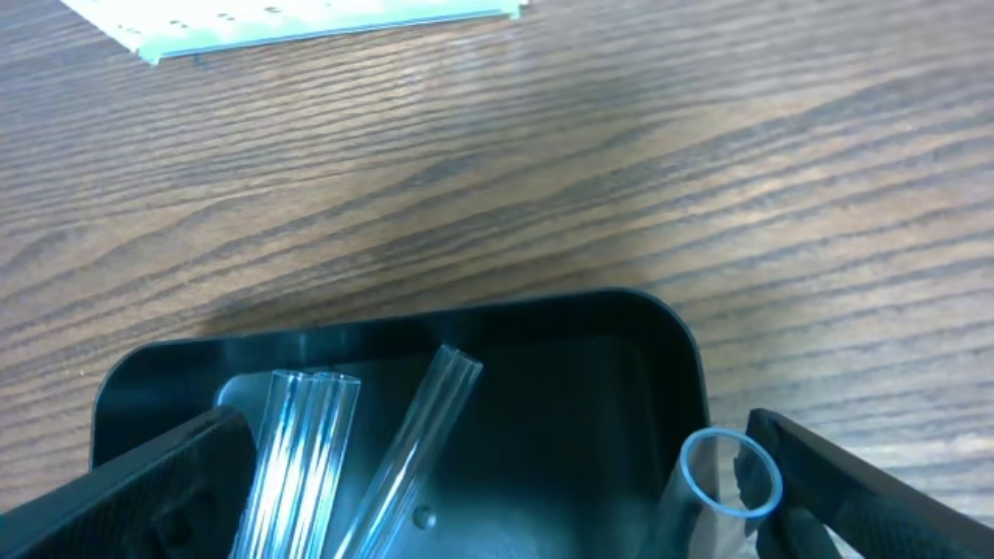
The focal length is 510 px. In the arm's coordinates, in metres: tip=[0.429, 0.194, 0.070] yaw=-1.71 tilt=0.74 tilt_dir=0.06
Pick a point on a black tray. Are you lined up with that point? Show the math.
Black tray: pixel (513, 350)
Where the gripper would land if lowered vertically: (537, 425)
Gap right in the image ≈ -0.009 m
Gap up in the image ≈ 0.026 m
Image right, in the arm's axes = (cos(yaw), sin(yaw)) = (cos(-1.71), sin(-1.71)) = (-0.139, -0.990)
Image up, in the arm's axes = (-sin(yaw), cos(yaw)) = (0.990, -0.139)
Move = gap right × image right + gap up × image up = -0.009 × (-0.139, -0.990) + 0.026 × (0.990, -0.139) = (0.027, 0.005) m
New position = tip + move = (0.429, 0.194) + (0.027, 0.005) = (0.456, 0.199) m
Length of the move = √(0.027² + 0.005²) = 0.027 m
Lined up (within 0.02 m)? 0.027 ≥ 0.02, so no
